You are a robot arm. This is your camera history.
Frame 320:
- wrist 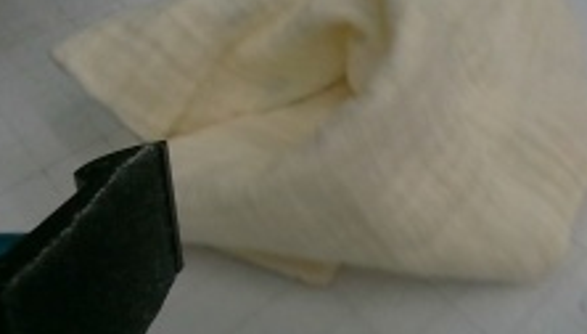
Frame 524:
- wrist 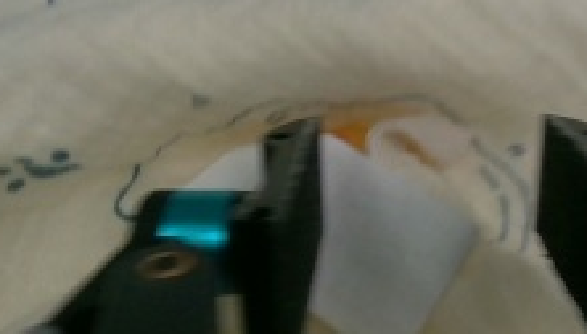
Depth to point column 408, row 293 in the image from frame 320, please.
0.181 metres.

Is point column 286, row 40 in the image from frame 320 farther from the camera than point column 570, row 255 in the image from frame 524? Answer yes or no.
Yes.

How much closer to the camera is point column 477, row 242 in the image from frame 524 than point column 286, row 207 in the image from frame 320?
0.058 metres.

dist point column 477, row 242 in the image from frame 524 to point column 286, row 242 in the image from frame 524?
0.042 metres.

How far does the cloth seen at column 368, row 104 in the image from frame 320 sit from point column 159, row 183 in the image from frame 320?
0.069 metres.

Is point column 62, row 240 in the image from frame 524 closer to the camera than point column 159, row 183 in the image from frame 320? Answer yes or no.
No.

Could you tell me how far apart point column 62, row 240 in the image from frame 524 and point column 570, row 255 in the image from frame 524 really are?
0.090 metres.

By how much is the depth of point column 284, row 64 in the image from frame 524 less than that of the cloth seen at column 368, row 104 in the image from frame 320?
0.022 metres.

